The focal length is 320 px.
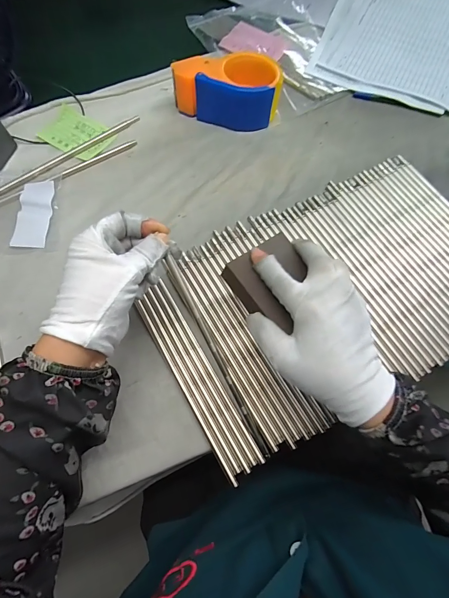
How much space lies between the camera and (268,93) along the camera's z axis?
407 millimetres

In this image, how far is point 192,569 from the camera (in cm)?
20.7

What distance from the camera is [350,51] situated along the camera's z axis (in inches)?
19.65

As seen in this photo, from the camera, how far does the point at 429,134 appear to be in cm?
44.8

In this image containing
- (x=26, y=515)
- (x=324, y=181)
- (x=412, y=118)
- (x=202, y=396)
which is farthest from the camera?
(x=412, y=118)

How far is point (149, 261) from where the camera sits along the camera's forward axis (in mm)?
250

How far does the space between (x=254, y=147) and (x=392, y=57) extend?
10.91 inches

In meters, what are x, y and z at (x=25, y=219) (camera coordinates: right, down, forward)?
(-0.245, -0.098, 0.392)

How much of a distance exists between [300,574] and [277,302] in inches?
6.92

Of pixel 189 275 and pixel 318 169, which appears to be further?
pixel 318 169

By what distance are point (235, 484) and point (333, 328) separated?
0.17 meters

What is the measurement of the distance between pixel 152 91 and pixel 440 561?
0.59m

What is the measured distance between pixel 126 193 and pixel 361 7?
0.51m

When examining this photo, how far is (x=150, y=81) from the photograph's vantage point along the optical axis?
19.13 inches

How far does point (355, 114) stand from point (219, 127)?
197 mm

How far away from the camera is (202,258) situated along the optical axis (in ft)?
1.23

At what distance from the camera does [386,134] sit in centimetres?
45.1

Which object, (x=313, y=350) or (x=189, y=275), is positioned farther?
(x=189, y=275)

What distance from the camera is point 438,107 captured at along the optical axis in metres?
0.45

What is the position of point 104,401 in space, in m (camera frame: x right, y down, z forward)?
(-0.089, 0.076, 0.237)

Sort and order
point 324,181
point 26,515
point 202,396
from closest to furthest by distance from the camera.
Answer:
point 26,515 → point 202,396 → point 324,181

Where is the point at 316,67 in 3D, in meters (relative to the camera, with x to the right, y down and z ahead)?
(0.140, -0.355, 0.488)

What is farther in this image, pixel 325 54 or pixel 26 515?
pixel 325 54
